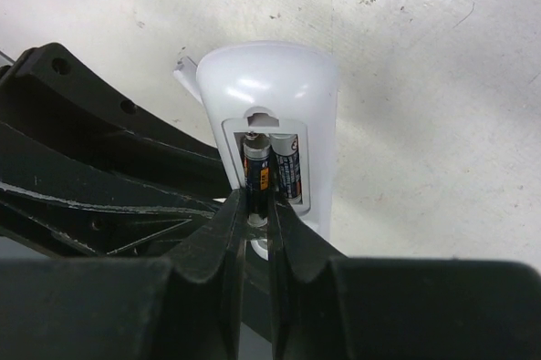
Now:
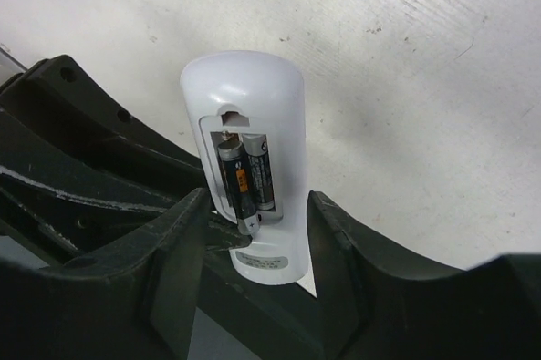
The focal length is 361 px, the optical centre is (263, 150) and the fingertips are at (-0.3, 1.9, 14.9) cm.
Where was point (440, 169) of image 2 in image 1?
[442, 143]
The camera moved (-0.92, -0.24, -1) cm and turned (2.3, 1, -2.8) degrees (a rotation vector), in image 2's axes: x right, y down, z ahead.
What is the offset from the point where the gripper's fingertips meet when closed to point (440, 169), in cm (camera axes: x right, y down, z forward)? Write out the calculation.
Match in image 1: (442, 143)
Lens distortion: small
Corrected for the turn = (442, 143) rotated by (-2.3, -1, 2.8) degrees = (434, 166)
Parallax in x = 434 - 440 = -6 px, too small to triangulate
Depth ~ 31.6 cm
Right of the camera = (x - centre x) * depth / focal length = (440 - 263) * 31.6 / 361 = 15.5 cm
Down from the camera = (y - centre y) * depth / focal length = (169 - 150) * 31.6 / 361 = 1.7 cm
Offset = (right, down, depth) - fingertips = (15.5, 1.7, 31.6) - (-0.3, 1.9, 14.9) = (15.8, -0.2, 16.7) cm
Between the fingers? no
